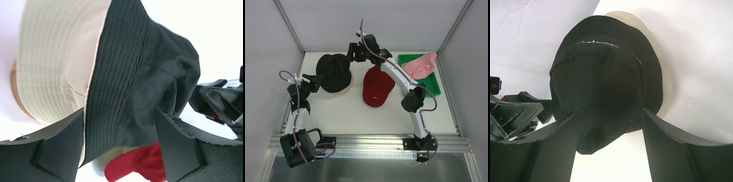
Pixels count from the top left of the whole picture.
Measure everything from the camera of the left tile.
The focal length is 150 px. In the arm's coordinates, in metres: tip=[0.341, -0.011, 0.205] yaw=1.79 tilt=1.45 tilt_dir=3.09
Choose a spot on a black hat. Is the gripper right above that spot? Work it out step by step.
Black hat: at (152, 75)
Spot straight below the gripper: (6, 124)
Offset right in the image ~ 0.035 m
Offset up in the image ~ 0.051 m
Image right, in the arm's axes = (cos(yaw), sin(yaw)) = (cos(1.79), sin(1.79)) = (-0.217, 0.976)
Image up, in the arm's axes = (-sin(yaw), cos(yaw)) = (-0.976, -0.217)
Move = offset right * image right + offset up * image up = 0.035 * (-0.217, 0.976) + 0.051 * (-0.976, -0.217) = (-0.057, 0.023) m
New position = tip + move = (0.341, -0.011) + (-0.057, 0.023) = (0.284, 0.012) m
Length of the move = sqrt((-0.057)**2 + 0.023**2) = 0.061 m
Lined up (within 0.02 m)? 0.061 >= 0.02, so no
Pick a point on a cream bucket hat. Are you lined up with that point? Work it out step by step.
Cream bucket hat: at (57, 57)
Spot straight below the gripper: (6, 124)
Offset right in the image ~ -0.009 m (as if seen from straight overhead; perspective puts the point's pixel right of the landing spot)
Offset up in the image ~ 0.087 m
Image right, in the arm's axes = (cos(yaw), sin(yaw)) = (cos(1.79), sin(1.79)) = (-0.217, 0.976)
Image up, in the arm's axes = (-sin(yaw), cos(yaw)) = (-0.976, -0.217)
Move = offset right * image right + offset up * image up = -0.009 * (-0.217, 0.976) + 0.087 * (-0.976, -0.217) = (-0.083, -0.028) m
New position = tip + move = (0.341, -0.011) + (-0.083, -0.028) = (0.258, -0.039) m
Length of the move = sqrt((-0.083)**2 + (-0.028)**2) = 0.088 m
Lined up (within 0.02 m)? 0.088 >= 0.02, so no
